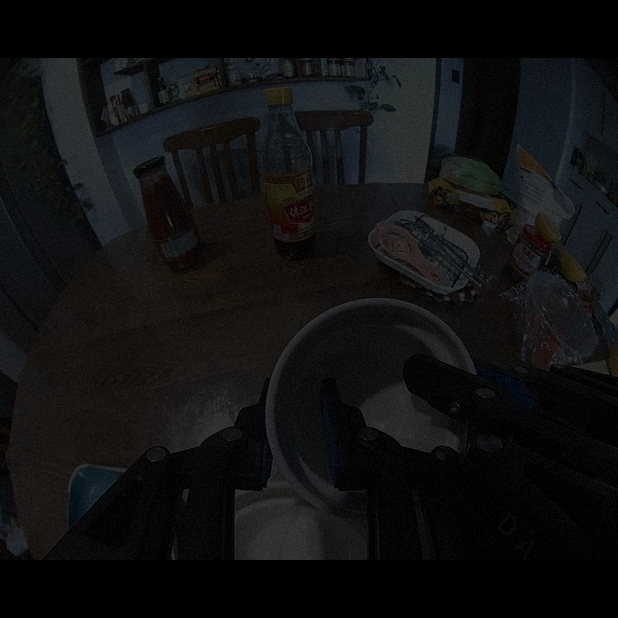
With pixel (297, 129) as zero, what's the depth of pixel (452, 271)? ~6.0 cm
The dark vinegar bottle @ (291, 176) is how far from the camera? ~26.8 cm
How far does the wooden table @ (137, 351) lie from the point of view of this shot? ~27.6 cm
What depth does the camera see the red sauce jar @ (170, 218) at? ~30.6 cm
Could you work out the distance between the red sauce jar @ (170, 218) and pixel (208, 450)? ~33.8 cm
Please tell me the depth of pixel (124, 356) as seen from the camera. ~27.2 cm
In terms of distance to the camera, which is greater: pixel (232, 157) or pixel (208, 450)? pixel (232, 157)
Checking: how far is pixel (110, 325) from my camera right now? ~30.7 cm
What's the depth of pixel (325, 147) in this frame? ~99.1 cm
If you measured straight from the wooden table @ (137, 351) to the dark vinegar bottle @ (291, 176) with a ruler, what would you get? ~29.0 cm
